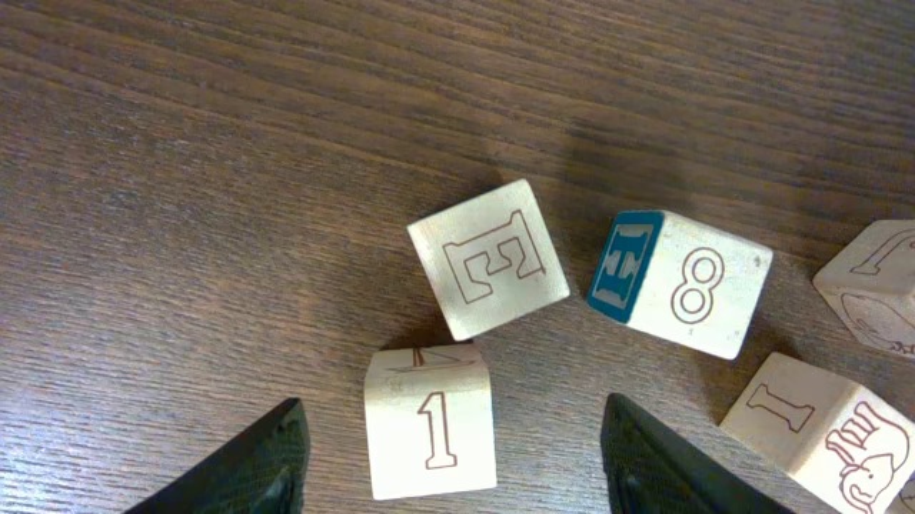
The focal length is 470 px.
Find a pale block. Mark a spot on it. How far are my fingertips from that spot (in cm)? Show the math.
Where the fingertips would meet: pixel (454, 422), depth: about 9.5 cm
Pale block: pixel (426, 384), depth: about 11.1 cm
Forward = object depth - fingertip depth = 11.1 - 9.5 = 1.6 cm
Right of the fingertips: about -0.7 cm
Down from the fingertips: about -0.3 cm
Straight-line distance = sqrt(forward^2 + right^2 + down^2) = sqrt(1.6^2 + (-0.7)^2 + (-0.3)^2) = 1.8 cm
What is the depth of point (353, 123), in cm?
13.7
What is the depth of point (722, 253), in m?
0.12
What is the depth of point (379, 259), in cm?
13.9
